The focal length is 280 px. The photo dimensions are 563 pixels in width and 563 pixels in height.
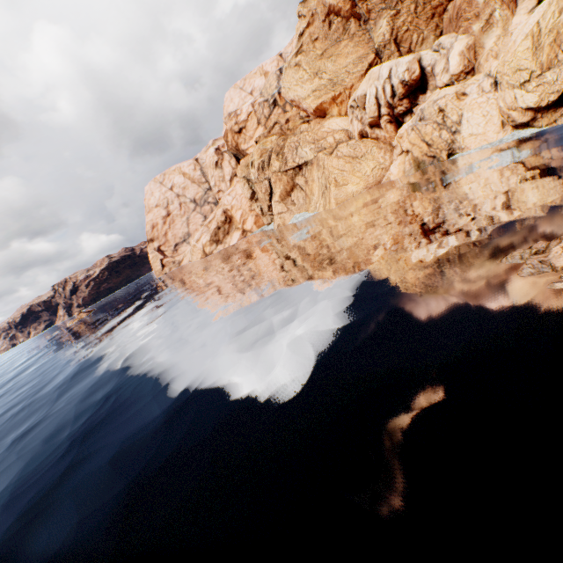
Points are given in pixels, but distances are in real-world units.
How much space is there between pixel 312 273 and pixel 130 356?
1651 cm

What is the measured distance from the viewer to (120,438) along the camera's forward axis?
1259 centimetres

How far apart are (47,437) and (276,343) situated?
15209 millimetres

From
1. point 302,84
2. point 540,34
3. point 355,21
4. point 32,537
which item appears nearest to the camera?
point 32,537

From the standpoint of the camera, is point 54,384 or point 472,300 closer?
point 472,300

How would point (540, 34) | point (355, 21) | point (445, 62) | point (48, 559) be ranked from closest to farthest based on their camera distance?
point (48, 559), point (540, 34), point (445, 62), point (355, 21)

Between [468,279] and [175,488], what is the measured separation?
39.9 feet

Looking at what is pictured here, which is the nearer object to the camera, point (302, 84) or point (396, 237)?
point (396, 237)

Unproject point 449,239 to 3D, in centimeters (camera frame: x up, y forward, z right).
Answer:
(210, 1416, 843)

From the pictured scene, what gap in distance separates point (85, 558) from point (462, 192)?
1005 inches

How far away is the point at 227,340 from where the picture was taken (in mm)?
16375

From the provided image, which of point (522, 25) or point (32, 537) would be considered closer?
point (32, 537)

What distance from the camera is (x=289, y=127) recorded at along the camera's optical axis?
57.2 m

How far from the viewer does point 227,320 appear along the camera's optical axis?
19547 mm

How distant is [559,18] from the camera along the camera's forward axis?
65.4 feet

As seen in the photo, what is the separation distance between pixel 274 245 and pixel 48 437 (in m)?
27.5

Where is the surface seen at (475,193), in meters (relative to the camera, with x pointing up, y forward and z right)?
(5.60, 18.02, 12.41)

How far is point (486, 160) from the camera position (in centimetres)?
2362

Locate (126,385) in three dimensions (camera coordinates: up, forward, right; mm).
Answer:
(-6637, 17922, -9885)

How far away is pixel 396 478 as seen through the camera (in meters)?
5.83

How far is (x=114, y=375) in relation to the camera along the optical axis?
2092 cm

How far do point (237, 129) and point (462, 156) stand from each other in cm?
5323

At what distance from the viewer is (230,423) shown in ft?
32.3
